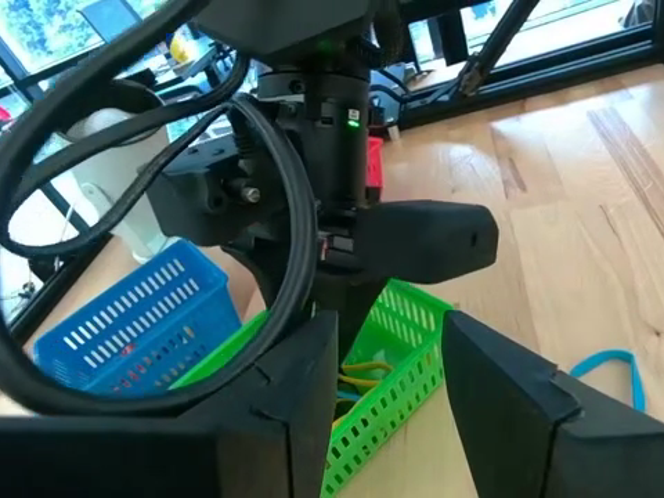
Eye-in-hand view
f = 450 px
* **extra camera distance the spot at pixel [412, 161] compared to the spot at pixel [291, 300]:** 15.4 inches
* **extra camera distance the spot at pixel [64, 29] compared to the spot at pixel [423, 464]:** 115.4 inches
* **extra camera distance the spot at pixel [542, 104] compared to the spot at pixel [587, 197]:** 5.5 inches
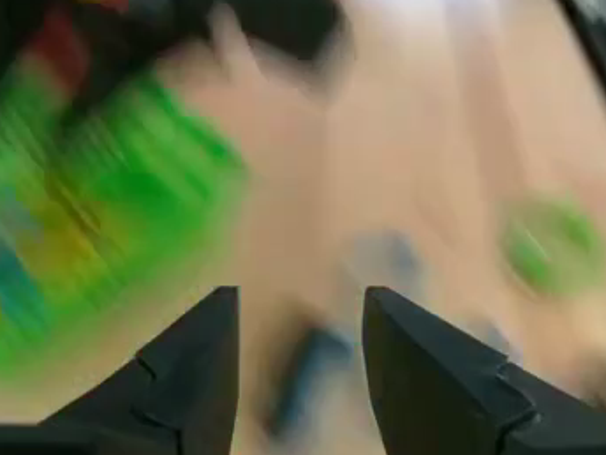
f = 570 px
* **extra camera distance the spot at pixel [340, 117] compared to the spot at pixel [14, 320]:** 5.5 inches
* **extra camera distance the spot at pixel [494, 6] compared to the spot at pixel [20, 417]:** 9.8 inches
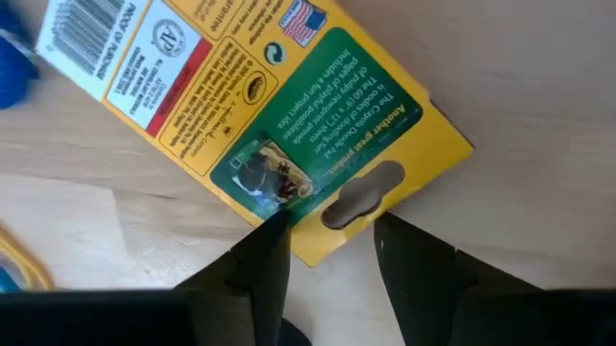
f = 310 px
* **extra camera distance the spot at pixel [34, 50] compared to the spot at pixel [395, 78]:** 1.0 inches
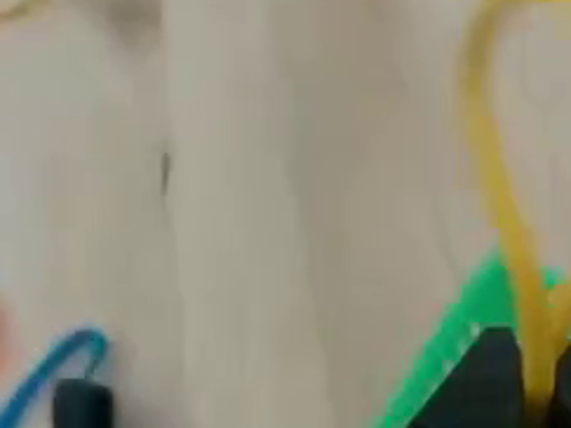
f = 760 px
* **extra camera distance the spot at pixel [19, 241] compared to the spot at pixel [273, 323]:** 1.8 inches
